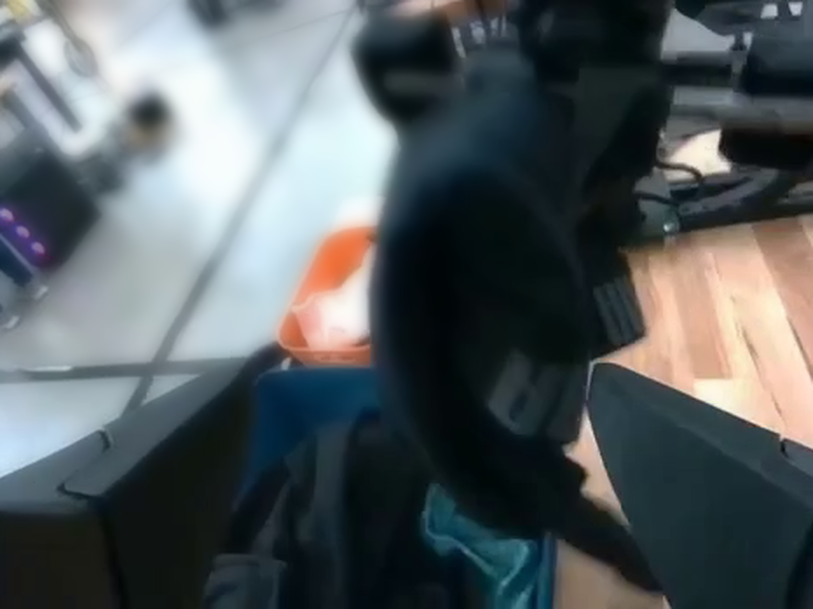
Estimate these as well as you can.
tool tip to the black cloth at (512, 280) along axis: 6.8 cm
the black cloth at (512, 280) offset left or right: right by 3.2 cm
